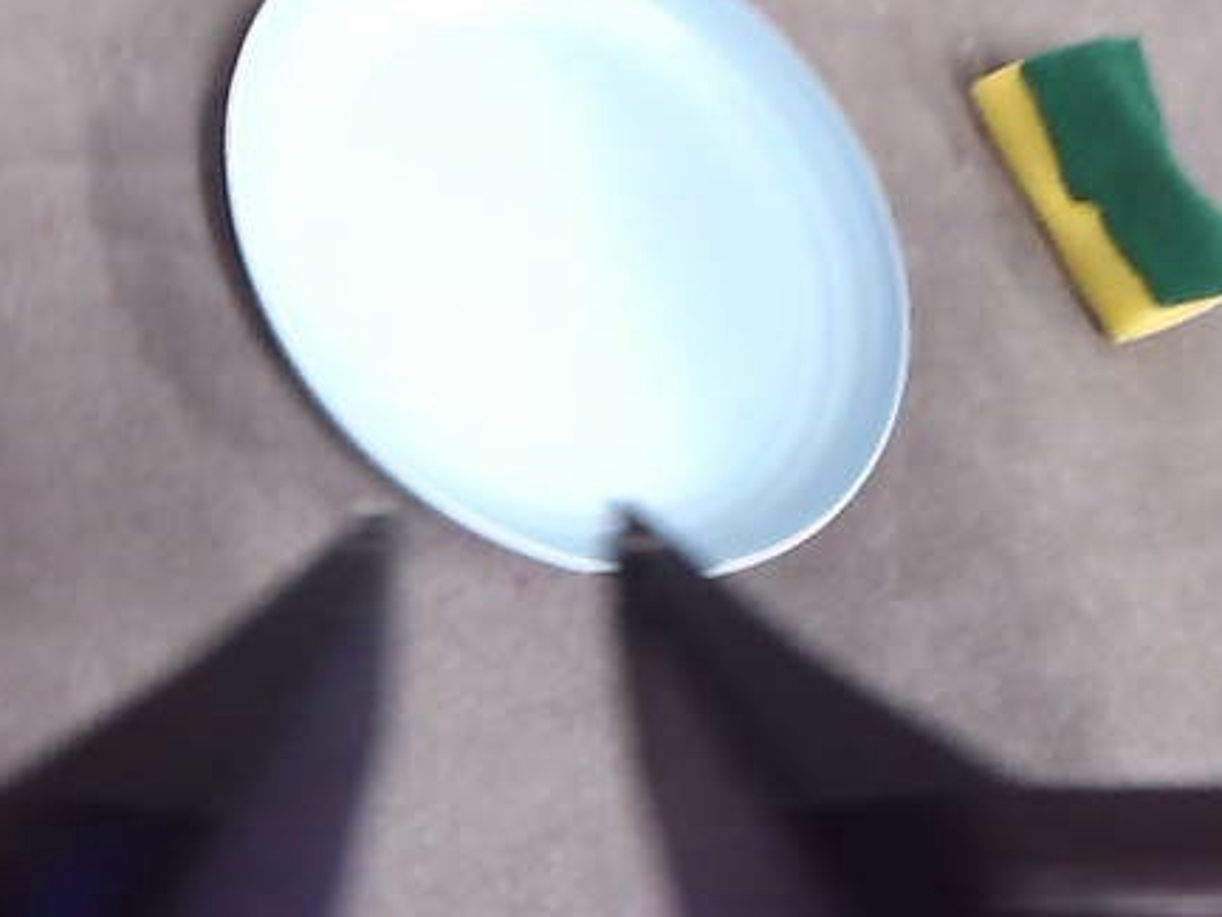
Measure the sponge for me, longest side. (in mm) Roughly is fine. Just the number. 99
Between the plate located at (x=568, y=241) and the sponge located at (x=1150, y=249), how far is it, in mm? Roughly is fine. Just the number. 204
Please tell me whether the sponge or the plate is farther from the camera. sponge
